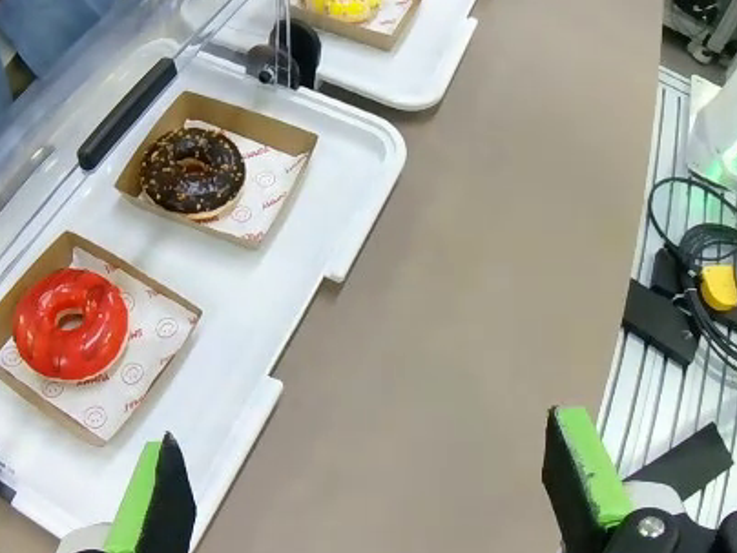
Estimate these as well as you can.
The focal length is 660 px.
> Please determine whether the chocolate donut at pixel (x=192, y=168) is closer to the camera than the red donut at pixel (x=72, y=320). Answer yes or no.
no
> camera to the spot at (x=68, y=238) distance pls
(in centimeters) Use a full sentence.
From the viewpoint of this photo, the spot at (x=68, y=238) is 50.3 centimeters away.
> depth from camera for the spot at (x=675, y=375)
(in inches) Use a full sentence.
Measured from the camera, the spot at (x=675, y=375) is 28.8 inches away.
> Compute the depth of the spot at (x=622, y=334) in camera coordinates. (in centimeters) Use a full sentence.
Measured from the camera, the spot at (x=622, y=334) is 74.6 centimeters away.
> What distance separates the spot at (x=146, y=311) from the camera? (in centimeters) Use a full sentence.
Looking through the camera, the spot at (x=146, y=311) is about 50.6 centimeters away.
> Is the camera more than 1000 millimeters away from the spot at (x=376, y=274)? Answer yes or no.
no
